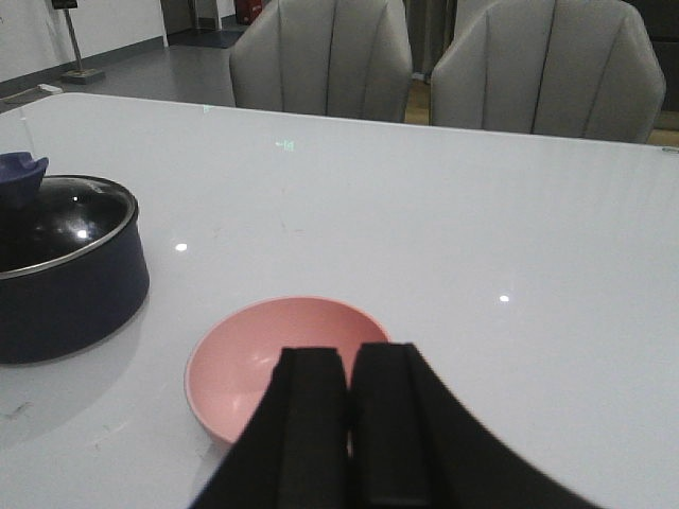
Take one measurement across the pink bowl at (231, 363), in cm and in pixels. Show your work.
Physical size ≈ 13.4 cm
Edge pixels: (189, 401), (359, 310)
Apparent size = √((359 − 189)² + (401 − 310)²) = 193 px
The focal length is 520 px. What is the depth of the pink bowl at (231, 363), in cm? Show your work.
Depth = focal length × physical size ÷ apparent size = 520 × 13.4 ÷ 193 = 36.1 cm
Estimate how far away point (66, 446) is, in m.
0.352
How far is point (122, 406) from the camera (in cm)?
38.1
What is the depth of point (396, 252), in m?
0.550
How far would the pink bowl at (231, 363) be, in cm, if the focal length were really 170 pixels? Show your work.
Depth = focal length × physical size ÷ apparent size = 170 × 13.4 ÷ 193 = 11.8 cm
